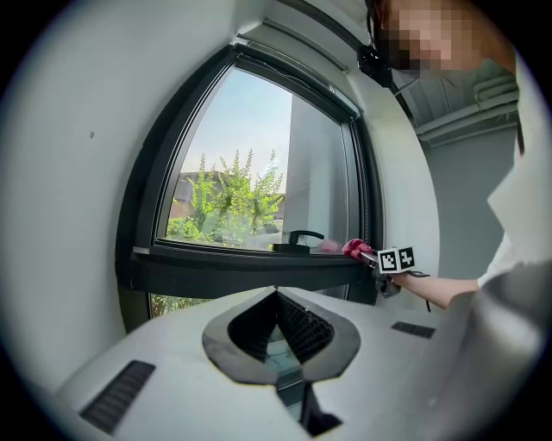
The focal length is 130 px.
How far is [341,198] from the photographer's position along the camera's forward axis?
596mm

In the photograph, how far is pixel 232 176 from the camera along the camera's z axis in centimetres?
36.0

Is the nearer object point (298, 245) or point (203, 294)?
point (203, 294)

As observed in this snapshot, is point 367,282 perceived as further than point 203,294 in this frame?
Yes

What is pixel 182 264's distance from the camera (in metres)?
0.200

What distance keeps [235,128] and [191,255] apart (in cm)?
40.1

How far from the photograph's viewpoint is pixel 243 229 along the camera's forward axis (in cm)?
36.9

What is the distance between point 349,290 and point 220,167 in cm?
71.5

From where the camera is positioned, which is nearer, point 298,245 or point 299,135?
point 298,245

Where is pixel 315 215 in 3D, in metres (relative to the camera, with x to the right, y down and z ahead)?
(0.169, -0.024, 0.517)

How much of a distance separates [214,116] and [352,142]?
643mm

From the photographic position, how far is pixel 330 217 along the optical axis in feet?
1.847

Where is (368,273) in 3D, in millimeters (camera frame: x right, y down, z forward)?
(398, 218, 453)

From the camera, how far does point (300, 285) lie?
0.306 m

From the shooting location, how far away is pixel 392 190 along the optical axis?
1.415 ft

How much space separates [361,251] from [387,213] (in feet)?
0.709

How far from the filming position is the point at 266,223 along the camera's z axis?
40.5cm
